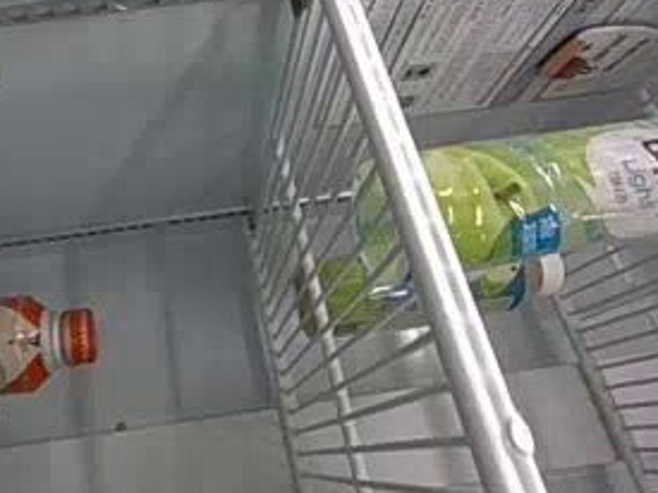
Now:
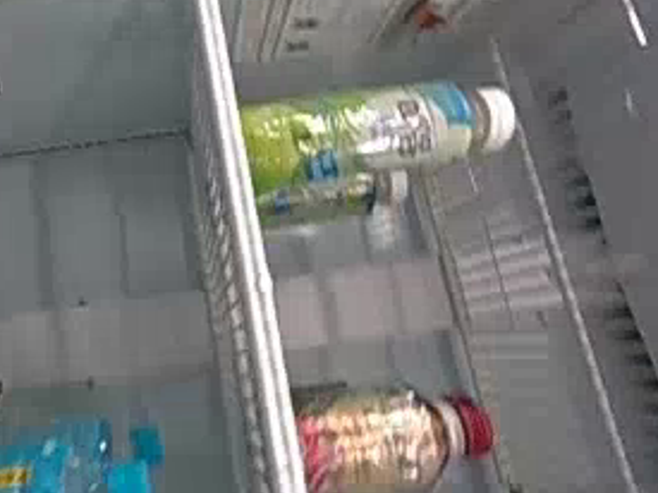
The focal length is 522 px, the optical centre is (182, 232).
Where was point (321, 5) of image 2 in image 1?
[441, 47]
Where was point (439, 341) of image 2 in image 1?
[594, 477]
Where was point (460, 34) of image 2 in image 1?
[607, 83]
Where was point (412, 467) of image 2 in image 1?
out of view
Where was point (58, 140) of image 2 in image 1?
[97, 222]
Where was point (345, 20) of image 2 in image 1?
[466, 67]
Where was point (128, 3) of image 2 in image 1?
[209, 34]
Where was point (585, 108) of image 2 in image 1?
out of view
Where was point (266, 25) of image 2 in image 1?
hidden
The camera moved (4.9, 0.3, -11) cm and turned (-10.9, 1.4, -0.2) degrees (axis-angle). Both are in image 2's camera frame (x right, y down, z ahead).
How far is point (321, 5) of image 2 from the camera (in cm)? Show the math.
In image 1: (441, 47)
Lens distortion: small
Corrected for the turn = (441, 47) rotated by (10.9, -1.4, 0.2) degrees = (449, -70)
Shift in x = 449 − 321 = 128 px
Pixels from centre = 449 − 182 = 267 px
Depth = (focal length × move right − pixels from centre × move ahead) / shift = (522 × 4.9 − 267 × (-11)) / 128 = (2557.8 − (-2937)) / 128 = 5494.8 / 128 = 42.9 cm
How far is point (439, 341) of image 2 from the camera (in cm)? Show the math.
In image 1: (594, 477)
Lens distortion: small
Corrected for the turn = (594, 477) rotated by (10.9, -1.4, 0.2) degrees = (547, 363)
Shift in x = 547 − 439 = 108 px
Pixels from centre = 547 − 182 = 365 px
Depth = (focal length × move right − pixels from centre × move ahead) / shift = (522 × 4.9 − 365 × (-11)) / 108 = (2557.8 − (-4015)) / 108 = 6572.8 / 108 = 60.9 cm
